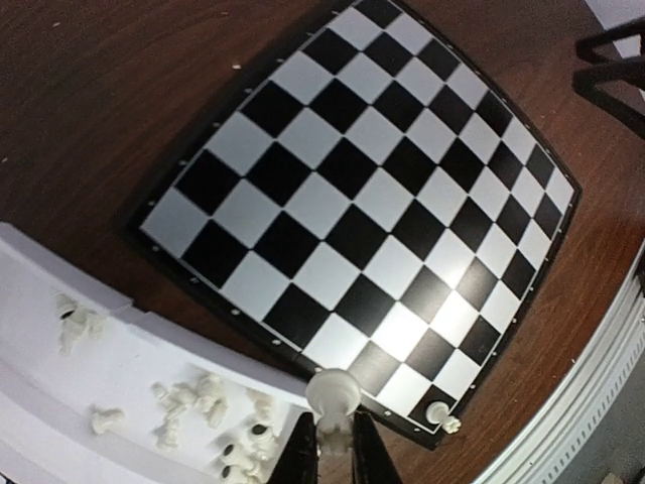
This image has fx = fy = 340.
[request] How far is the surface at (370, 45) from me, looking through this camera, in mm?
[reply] 219mm
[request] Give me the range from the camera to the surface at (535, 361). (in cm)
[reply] 27.5cm
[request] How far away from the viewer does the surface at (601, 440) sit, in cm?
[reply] 30.8cm
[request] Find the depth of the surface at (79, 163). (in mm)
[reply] 190mm
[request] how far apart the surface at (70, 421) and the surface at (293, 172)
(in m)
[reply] 0.236m
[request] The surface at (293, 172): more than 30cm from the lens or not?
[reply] No
